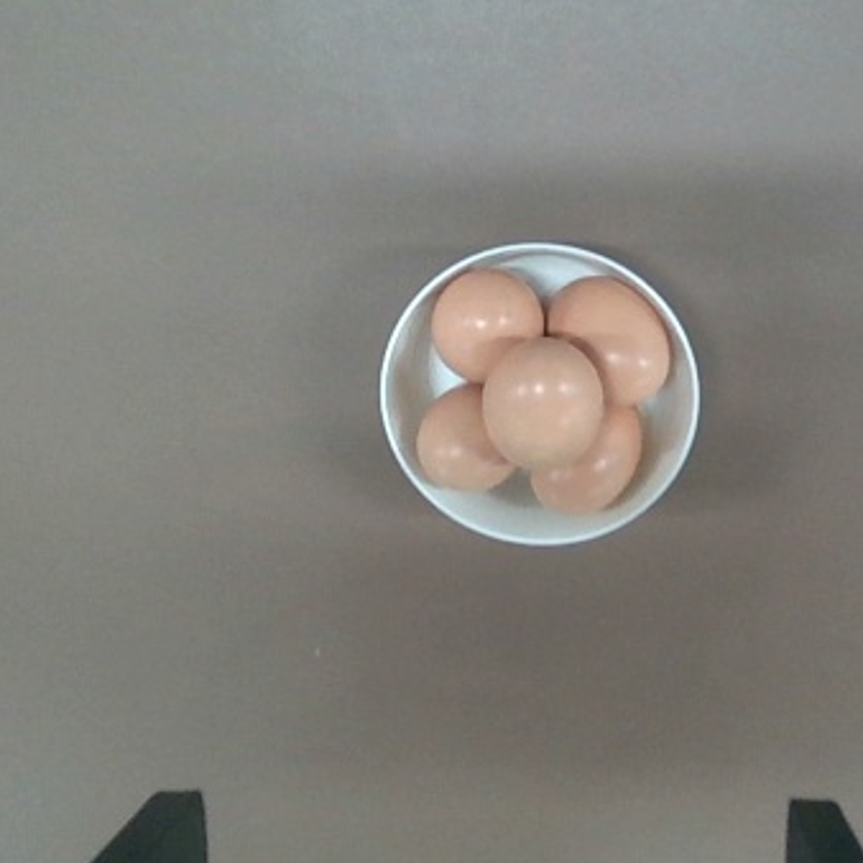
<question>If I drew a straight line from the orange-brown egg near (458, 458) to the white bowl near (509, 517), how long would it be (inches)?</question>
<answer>1.7 in</answer>
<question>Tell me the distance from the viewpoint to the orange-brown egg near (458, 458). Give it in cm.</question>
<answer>37.3 cm</answer>
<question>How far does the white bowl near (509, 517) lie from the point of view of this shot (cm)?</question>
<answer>40.6 cm</answer>
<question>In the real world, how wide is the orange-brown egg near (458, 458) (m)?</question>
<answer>0.028 m</answer>
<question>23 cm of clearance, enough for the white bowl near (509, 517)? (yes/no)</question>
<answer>Yes</answer>
